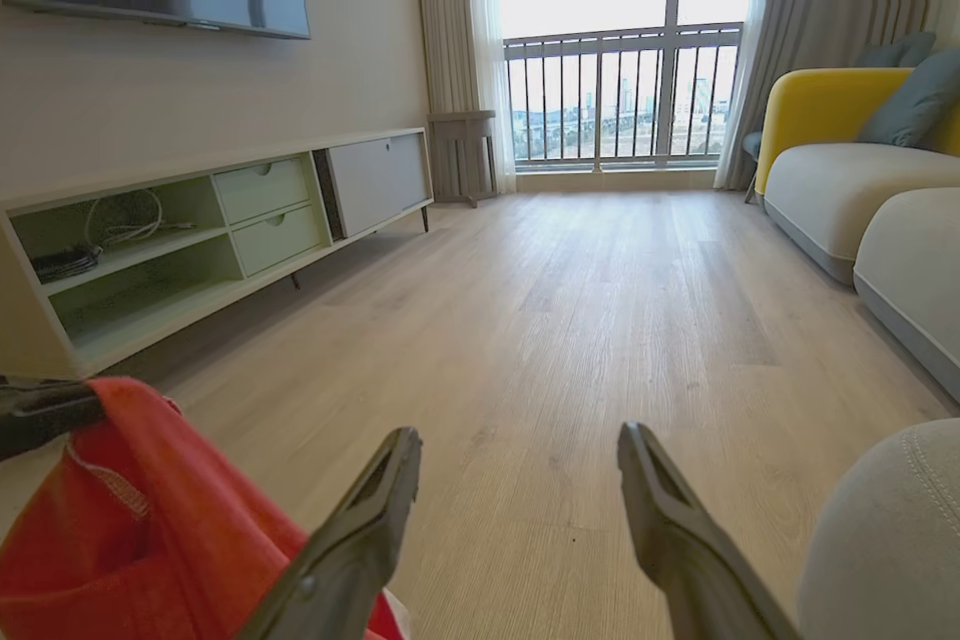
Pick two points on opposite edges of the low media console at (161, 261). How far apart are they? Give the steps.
Actual span ≈ 39.0 cm
Edge pixels: (146, 169), (174, 332)
Apparent span = √((174 − 146)² + (332 − 169)²) = 165 px
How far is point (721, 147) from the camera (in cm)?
343.5
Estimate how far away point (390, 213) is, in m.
2.262
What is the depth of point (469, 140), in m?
3.358
